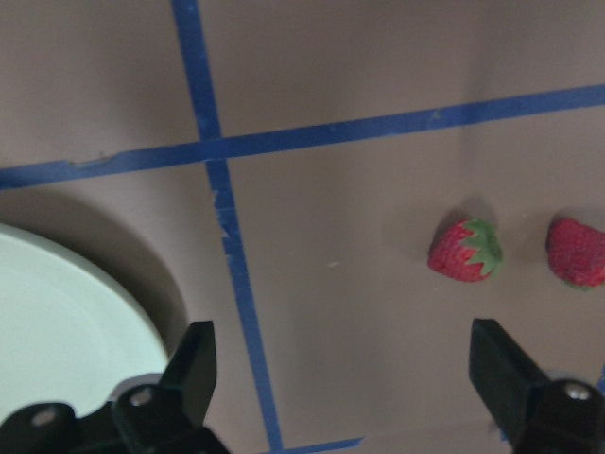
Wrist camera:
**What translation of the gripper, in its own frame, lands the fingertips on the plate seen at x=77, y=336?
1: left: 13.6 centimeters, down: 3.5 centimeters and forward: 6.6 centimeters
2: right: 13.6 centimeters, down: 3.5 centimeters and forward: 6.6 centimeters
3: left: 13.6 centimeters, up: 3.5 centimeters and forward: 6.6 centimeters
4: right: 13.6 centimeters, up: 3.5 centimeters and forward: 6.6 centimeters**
1

